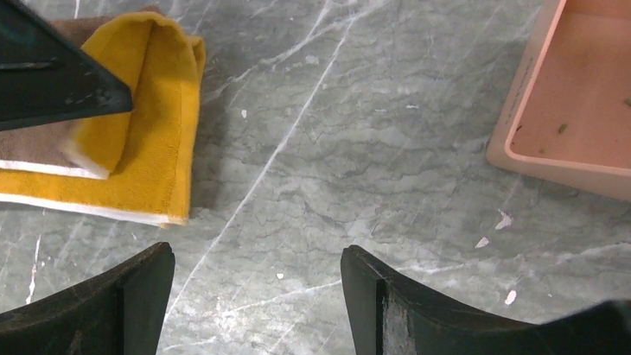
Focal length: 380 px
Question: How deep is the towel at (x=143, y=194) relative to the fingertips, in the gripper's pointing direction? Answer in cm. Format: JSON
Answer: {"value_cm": 8.3}

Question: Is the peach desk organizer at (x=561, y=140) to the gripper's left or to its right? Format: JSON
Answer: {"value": "right"}

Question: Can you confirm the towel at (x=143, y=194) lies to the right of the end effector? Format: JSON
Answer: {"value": false}

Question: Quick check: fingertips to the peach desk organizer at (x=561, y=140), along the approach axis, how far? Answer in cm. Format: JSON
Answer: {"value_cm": 6.4}

